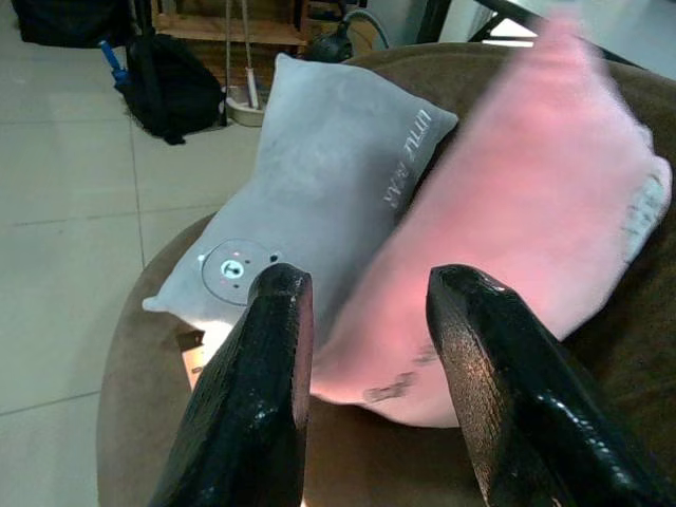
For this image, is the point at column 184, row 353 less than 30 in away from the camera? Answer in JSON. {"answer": true}
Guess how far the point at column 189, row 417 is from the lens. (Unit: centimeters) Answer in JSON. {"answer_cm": 6.0}
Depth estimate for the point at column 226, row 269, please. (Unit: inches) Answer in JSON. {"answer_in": 18.1}
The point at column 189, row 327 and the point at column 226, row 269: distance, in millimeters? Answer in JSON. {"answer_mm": 130}
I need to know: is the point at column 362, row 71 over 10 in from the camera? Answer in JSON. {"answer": true}
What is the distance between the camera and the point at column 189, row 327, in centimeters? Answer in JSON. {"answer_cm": 53.9}
